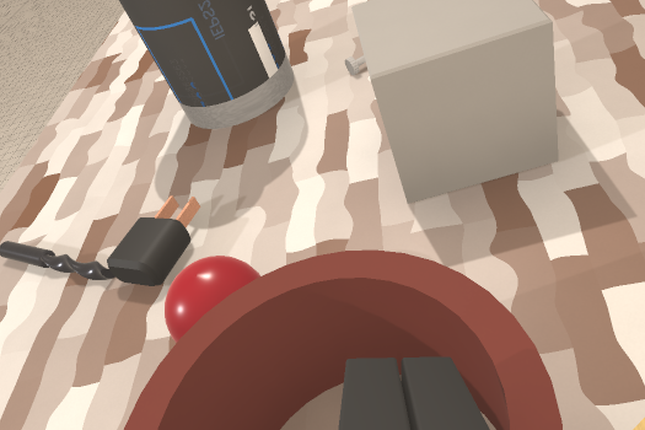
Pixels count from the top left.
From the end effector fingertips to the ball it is nine centimetres.
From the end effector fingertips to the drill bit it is twenty-one centimetres.
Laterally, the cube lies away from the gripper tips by three centimetres to the right.
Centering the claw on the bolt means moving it zero centimetres to the left and seven centimetres up.
